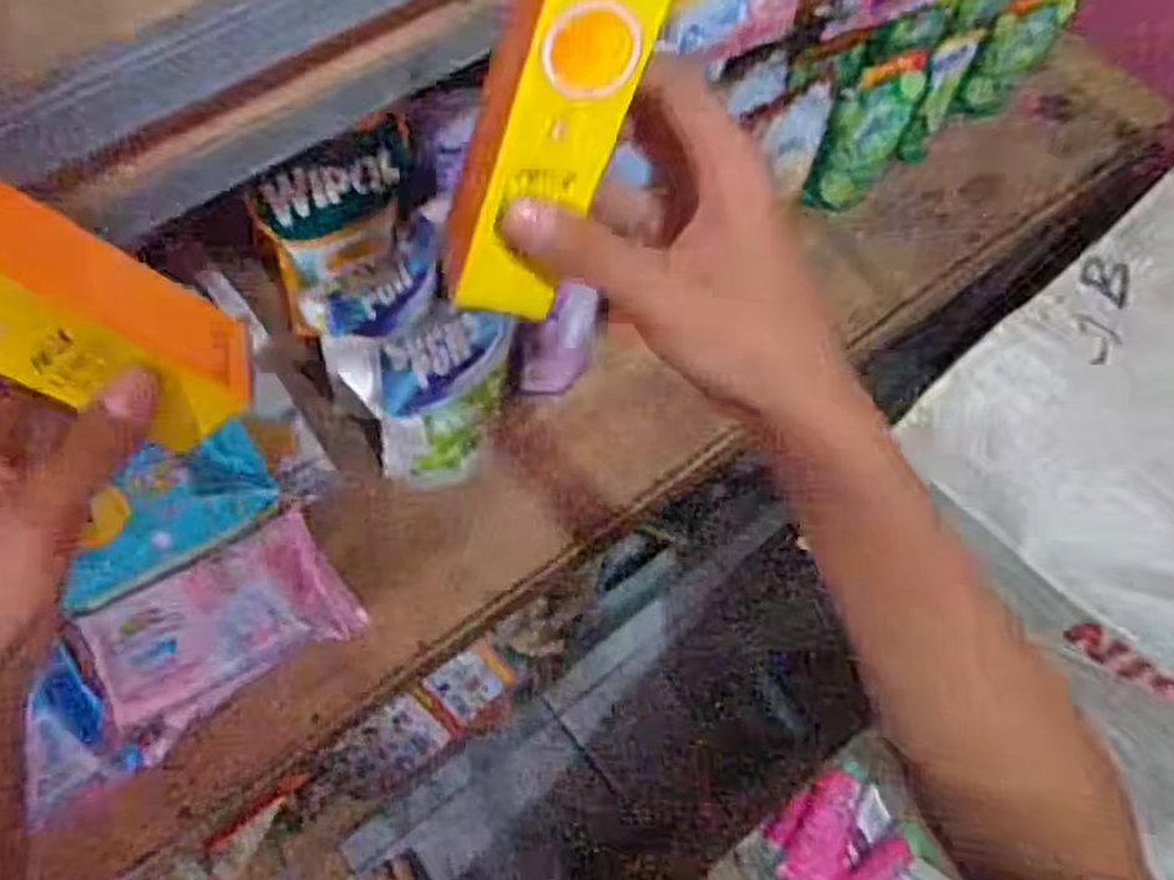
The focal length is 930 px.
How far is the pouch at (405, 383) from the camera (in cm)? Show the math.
Edges: (321, 348), (511, 348)
True size ≈ 15.8 cm
Size in pixels = 511 − 321 = 190 px
Distance = focal length × true size / size in pixels = 930 × 15.8 / 190 = 77.3 cm
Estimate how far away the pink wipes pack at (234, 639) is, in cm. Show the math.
Edges: (100, 692), (335, 570)
True size ≈ 20.0 cm
Size in pixels = √((335 − 100)² + (692 − 570)²) = 265 px
Distance = focal length × true size / size in pixels = 930 × 20.0 / 265 = 70.2 cm
